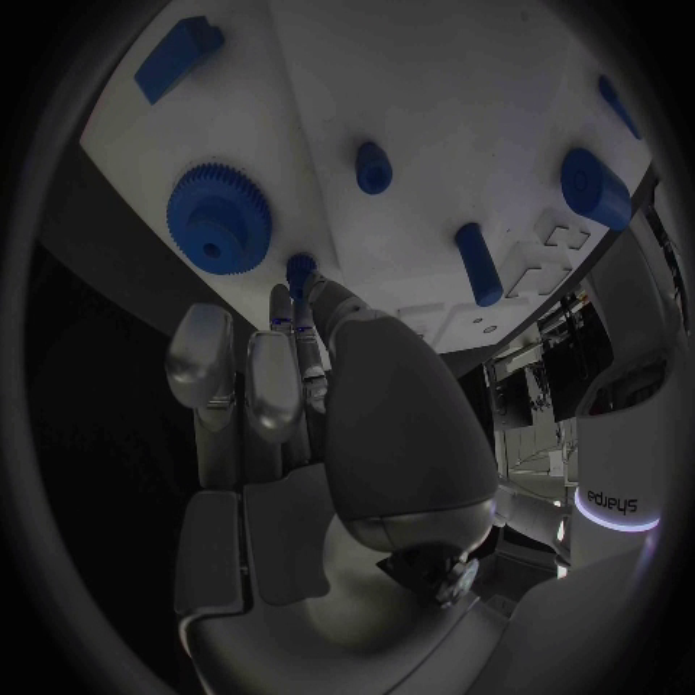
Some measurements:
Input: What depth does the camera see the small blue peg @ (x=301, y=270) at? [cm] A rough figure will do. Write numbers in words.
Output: Thirteen centimetres
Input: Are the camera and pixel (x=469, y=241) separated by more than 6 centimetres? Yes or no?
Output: Yes
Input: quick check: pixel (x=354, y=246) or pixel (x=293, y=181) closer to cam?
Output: Pixel (x=293, y=181)
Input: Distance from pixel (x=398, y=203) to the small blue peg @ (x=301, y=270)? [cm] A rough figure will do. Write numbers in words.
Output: Seven centimetres
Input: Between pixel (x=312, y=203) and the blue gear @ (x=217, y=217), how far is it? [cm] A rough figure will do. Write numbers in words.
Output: Five centimetres
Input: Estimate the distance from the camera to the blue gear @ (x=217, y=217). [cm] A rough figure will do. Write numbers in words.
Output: Seven centimetres
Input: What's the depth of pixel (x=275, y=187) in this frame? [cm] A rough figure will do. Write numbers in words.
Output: Eight centimetres
